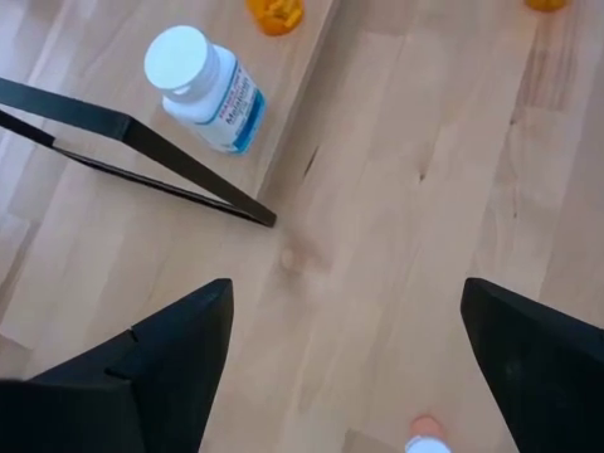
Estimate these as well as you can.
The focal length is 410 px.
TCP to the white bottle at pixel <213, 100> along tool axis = 156 mm.
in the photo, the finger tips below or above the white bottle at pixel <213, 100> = Below.
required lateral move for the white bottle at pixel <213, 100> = Left.
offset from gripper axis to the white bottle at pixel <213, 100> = Left 67 mm / up 46 mm.
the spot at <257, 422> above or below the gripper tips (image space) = Below.
